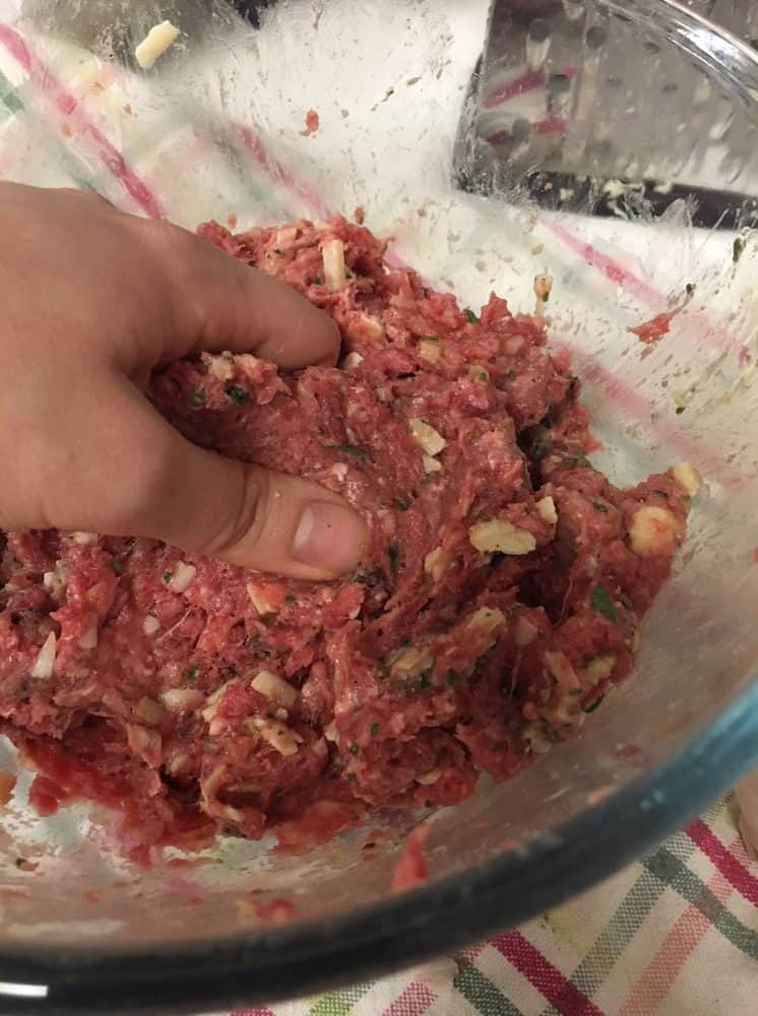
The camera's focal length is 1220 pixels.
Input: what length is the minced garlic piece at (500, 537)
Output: Somewhere around 14 mm.
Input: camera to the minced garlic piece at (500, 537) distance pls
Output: Approximately 251 mm.
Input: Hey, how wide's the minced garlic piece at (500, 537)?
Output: Around 7 mm, I'd say.
